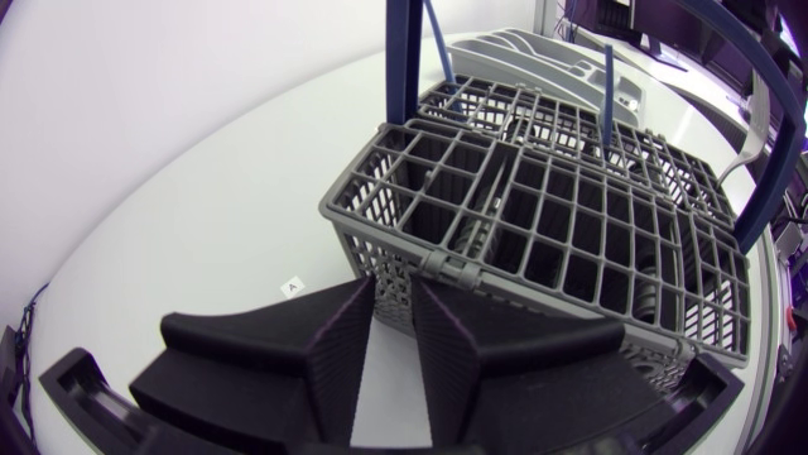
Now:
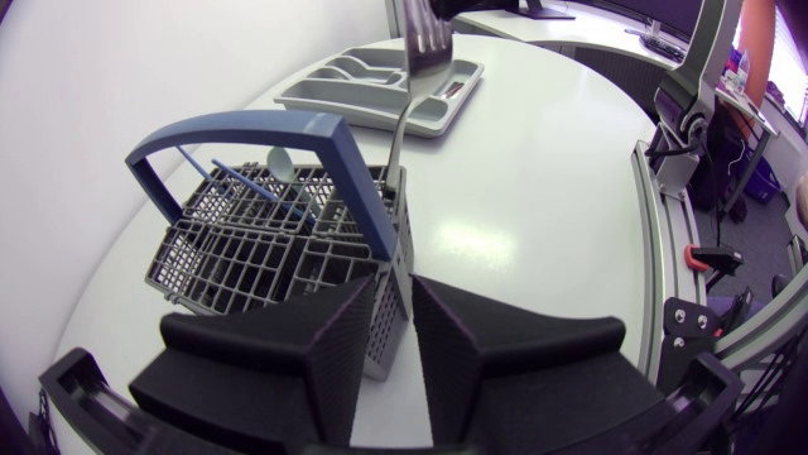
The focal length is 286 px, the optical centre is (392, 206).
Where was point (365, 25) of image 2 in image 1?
[500, 16]
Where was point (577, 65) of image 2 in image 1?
[703, 118]
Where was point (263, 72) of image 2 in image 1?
hidden
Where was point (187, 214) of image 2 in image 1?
[427, 113]
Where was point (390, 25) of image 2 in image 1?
[535, 22]
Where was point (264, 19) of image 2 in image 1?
out of view
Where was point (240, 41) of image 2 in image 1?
out of view
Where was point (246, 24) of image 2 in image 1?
out of view
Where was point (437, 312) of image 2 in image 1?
on the gripper
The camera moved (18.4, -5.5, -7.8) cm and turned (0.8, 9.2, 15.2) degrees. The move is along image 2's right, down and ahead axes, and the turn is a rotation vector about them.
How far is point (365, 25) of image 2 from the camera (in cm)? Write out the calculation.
Same point in image 1: (500, 16)
Lens distortion: too large to triangulate
Depth by eye ≈ 103.3 cm
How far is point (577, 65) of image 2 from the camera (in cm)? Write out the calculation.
Same point in image 1: (703, 118)
Lens distortion: too large to triangulate
Depth by eye ≈ 58.9 cm
